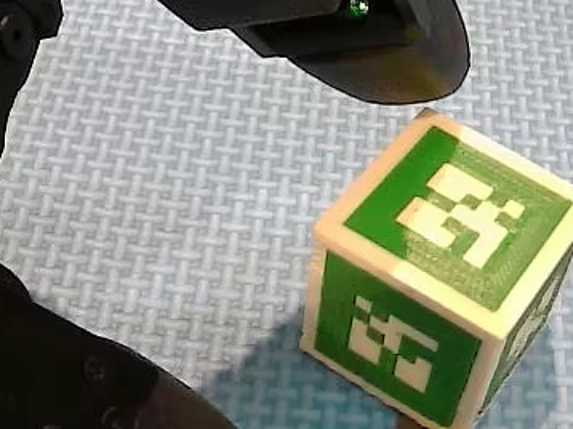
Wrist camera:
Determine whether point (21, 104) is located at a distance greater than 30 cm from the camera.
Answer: no
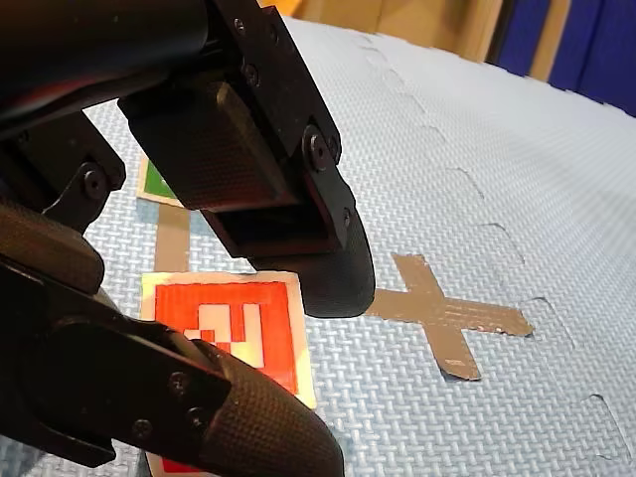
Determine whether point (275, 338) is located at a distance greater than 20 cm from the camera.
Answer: no
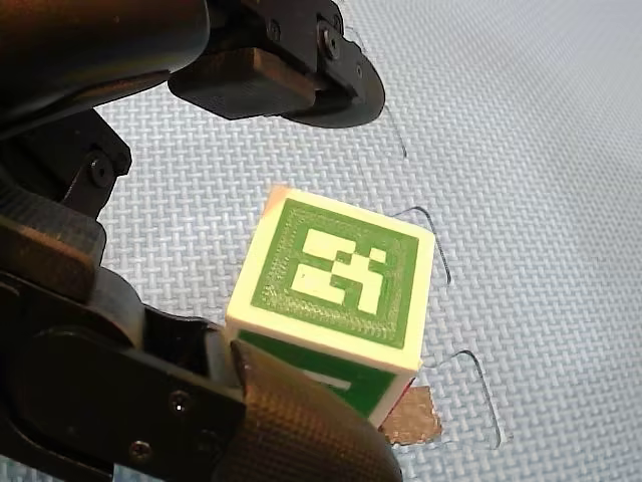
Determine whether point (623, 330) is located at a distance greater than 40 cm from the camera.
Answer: no
